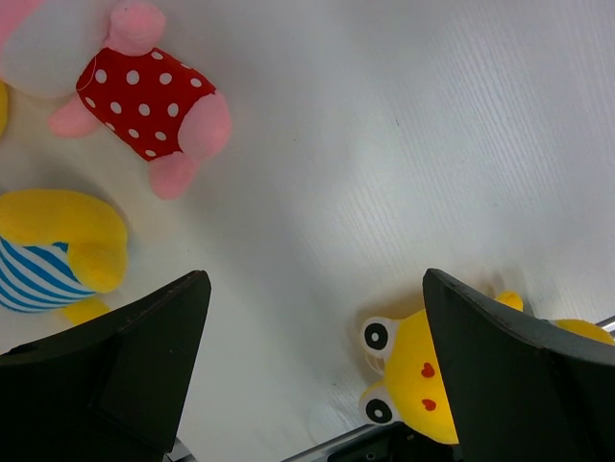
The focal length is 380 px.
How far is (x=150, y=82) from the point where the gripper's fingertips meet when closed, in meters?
0.176

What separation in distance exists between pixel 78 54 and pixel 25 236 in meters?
0.124

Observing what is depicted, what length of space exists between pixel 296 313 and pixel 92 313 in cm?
17.7

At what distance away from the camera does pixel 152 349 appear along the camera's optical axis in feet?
0.329

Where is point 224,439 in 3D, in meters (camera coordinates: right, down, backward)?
(-0.097, 0.229, -0.412)

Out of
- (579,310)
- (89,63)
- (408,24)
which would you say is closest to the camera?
(89,63)

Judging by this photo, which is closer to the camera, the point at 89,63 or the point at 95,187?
the point at 89,63

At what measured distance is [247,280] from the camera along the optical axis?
13.85 inches

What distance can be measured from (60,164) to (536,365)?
363 millimetres

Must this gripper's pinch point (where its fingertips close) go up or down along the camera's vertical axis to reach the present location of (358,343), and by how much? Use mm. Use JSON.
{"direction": "down", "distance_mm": 92}

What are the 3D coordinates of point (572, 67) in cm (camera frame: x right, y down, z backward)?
(20.9, -13.1, -29.8)

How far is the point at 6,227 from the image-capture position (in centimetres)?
24.3

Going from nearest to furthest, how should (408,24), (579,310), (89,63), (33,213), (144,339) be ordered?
(144,339) → (89,63) → (33,213) → (408,24) → (579,310)

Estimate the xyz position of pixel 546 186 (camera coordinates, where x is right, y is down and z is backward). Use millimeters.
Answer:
(207, -40, -328)

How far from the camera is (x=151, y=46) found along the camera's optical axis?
0.765ft

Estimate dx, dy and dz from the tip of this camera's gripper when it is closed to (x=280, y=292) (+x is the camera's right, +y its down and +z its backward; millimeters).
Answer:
(-32, 38, -207)

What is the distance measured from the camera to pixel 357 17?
284 mm

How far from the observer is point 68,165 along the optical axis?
315 millimetres

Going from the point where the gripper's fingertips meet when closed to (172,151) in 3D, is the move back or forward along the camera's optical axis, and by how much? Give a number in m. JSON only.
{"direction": "forward", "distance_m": 0.116}

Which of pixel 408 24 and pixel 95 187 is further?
pixel 95 187

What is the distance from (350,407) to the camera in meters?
0.401

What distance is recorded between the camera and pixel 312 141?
1.025ft

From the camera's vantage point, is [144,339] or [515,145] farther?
[515,145]

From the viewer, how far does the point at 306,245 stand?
34.2cm

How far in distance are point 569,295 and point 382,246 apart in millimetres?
194

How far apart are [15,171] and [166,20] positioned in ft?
0.597

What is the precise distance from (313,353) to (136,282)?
0.184 m
